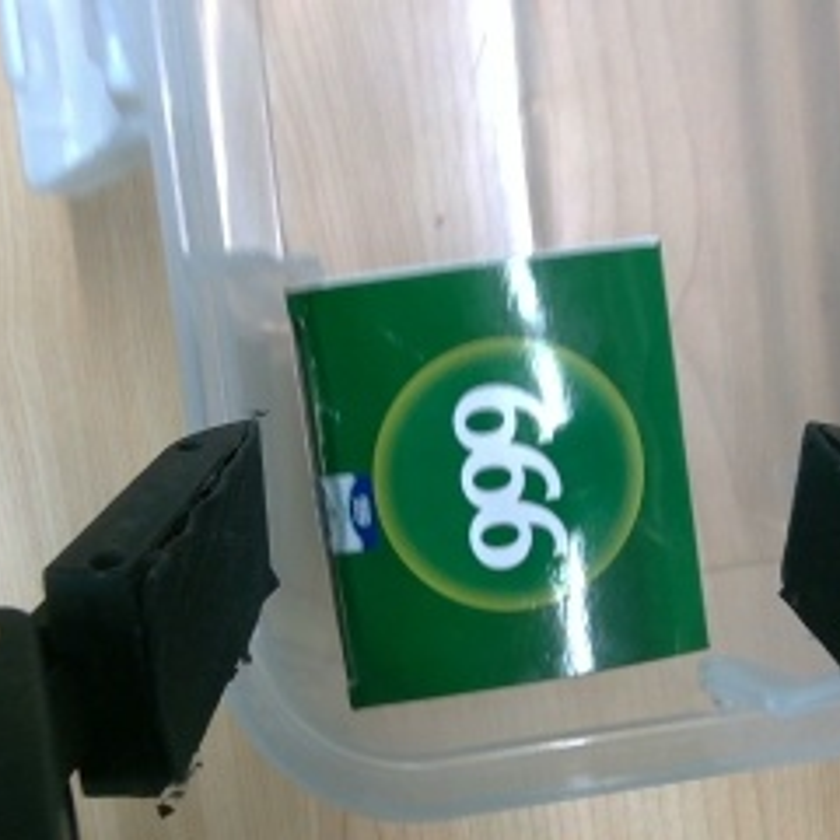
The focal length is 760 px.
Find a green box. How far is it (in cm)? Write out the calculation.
Position in the image: (491, 386)
Edges: (471, 266), (534, 681)
Size in the image = √((534 - 471)² + (681 - 266)²) = 420 px
Physical size ≈ 8.2 cm
Distance from the camera = focal length · physical size / size in the image = 760 · 8.2 / 420 = 14.8 cm
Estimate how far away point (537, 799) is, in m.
0.139
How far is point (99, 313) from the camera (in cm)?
22.0
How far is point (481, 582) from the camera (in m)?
0.148
